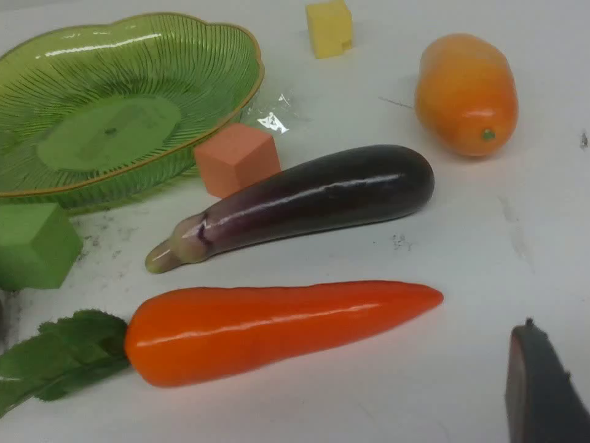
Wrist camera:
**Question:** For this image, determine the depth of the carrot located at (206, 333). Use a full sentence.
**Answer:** The carrot located at (206, 333) appears at a camera distance of 0.248 m.

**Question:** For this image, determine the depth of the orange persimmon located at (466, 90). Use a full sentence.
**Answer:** The orange persimmon located at (466, 90) appears at a camera distance of 0.337 m.

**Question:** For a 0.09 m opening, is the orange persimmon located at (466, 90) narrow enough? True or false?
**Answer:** true

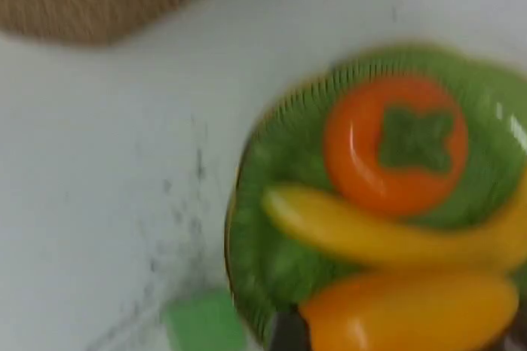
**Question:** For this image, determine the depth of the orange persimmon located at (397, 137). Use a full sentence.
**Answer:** The orange persimmon located at (397, 137) appears at a camera distance of 0.390 m.

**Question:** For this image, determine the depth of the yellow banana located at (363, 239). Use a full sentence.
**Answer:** The yellow banana located at (363, 239) appears at a camera distance of 0.395 m.

